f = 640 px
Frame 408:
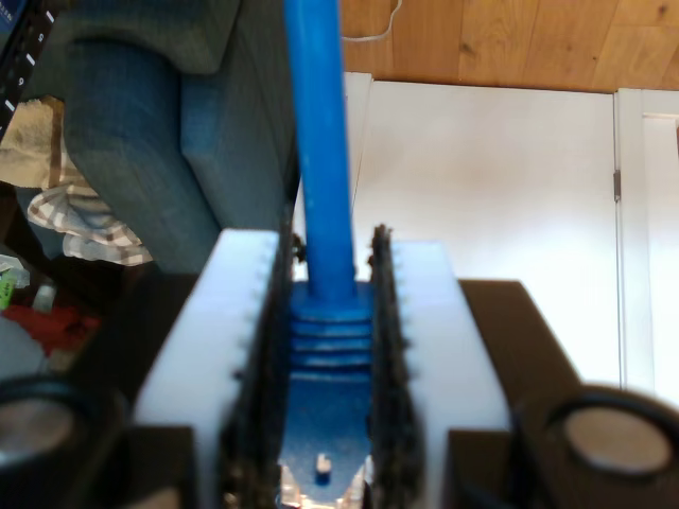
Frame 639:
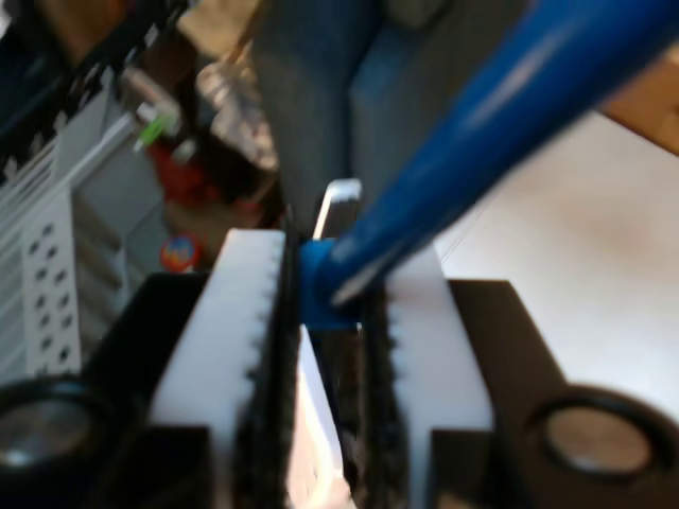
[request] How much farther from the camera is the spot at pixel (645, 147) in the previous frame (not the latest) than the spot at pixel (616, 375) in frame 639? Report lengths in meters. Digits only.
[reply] 0.25
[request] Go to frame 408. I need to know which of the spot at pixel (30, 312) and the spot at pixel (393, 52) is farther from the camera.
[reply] spot at pixel (30, 312)
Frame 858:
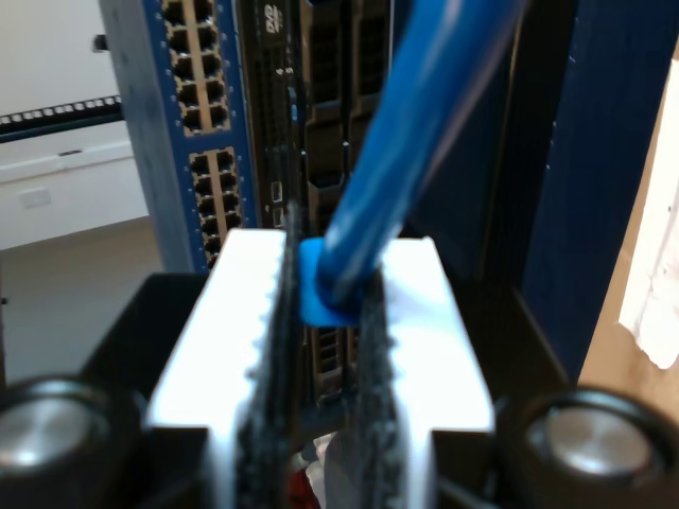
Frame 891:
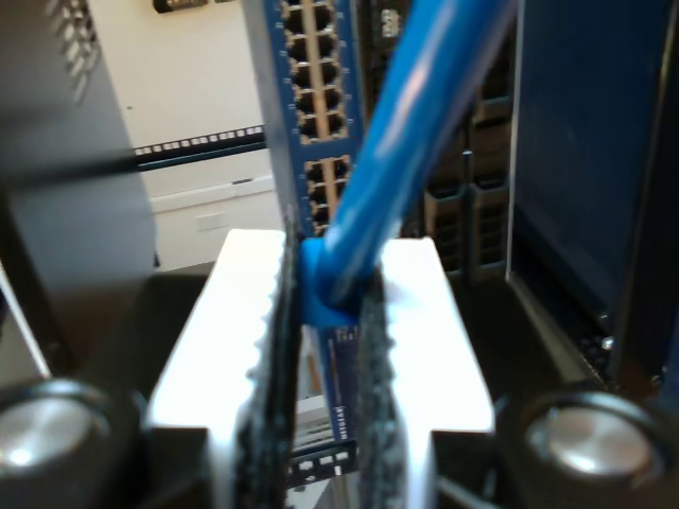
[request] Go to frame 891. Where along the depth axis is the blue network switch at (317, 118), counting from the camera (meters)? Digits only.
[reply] 0.37
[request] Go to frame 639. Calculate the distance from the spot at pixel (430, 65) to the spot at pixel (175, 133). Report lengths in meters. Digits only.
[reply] 2.05
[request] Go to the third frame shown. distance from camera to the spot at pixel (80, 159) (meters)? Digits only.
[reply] 3.36
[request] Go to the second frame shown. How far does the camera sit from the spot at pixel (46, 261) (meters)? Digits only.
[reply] 3.52
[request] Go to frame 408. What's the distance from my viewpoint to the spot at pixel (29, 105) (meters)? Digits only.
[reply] 1.66
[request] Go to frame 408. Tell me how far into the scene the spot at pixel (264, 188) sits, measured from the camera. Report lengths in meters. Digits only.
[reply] 1.59
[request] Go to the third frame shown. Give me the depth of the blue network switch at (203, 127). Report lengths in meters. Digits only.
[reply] 0.37
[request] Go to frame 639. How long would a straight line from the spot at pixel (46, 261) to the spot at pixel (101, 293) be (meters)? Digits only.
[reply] 0.43
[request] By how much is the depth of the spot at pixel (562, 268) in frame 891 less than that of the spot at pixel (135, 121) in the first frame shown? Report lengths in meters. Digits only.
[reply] 0.42
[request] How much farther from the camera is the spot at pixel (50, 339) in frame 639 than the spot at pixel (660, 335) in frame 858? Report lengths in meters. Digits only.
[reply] 2.91
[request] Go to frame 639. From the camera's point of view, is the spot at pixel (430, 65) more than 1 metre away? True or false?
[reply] True.
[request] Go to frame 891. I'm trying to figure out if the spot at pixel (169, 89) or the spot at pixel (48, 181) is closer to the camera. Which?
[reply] spot at pixel (48, 181)
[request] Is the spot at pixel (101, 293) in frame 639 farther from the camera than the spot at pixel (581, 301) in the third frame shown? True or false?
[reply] True.
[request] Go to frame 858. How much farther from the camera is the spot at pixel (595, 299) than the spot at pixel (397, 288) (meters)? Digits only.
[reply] 0.39
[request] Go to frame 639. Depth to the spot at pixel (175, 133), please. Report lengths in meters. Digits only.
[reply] 3.09
